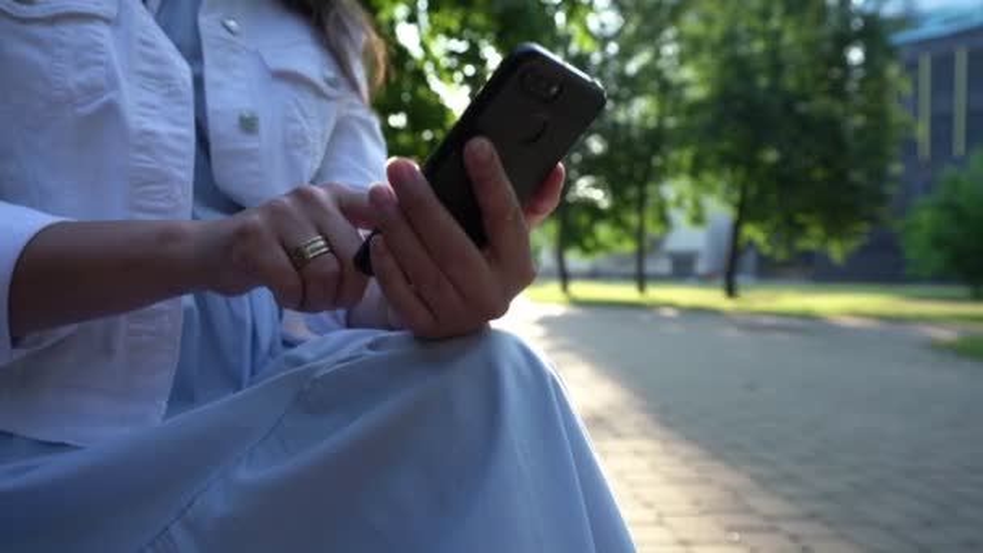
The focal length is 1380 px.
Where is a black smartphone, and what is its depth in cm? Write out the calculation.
Pixel: (516, 131)
Edge pixels: (367, 274), (577, 70)
Size in the image = √((577 − 367)² + (274 − 70)²) = 293 px
Physical size ≈ 14.5 cm
Depth = focal length × physical size ÷ size in the image = 1380 × 14.5 ÷ 293 = 68.3 cm
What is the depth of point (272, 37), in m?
0.925
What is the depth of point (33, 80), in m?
0.760
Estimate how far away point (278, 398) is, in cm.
71.5
